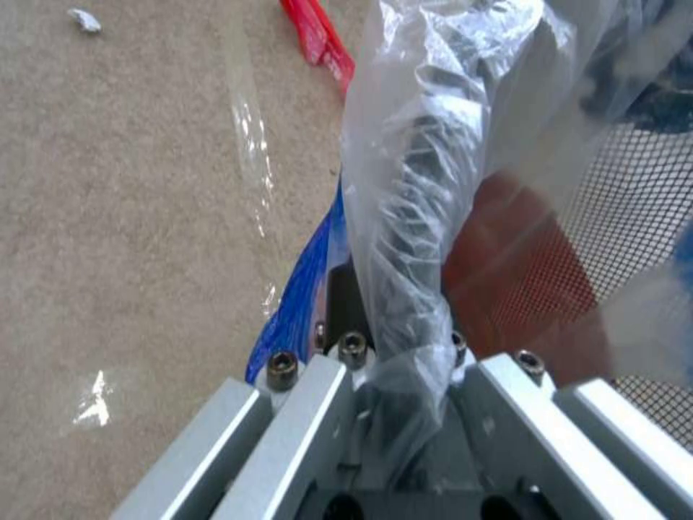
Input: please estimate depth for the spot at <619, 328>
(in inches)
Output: ~7.7 in
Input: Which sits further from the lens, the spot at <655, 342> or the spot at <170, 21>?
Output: The spot at <170, 21>
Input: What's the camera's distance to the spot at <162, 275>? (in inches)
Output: ~16.3 in
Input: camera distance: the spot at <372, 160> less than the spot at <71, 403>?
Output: Yes
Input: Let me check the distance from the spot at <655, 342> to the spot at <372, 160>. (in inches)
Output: ~7.2 in
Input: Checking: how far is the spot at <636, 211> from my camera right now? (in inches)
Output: ~7.0 in
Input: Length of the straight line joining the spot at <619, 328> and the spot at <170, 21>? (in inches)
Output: ~24.6 in
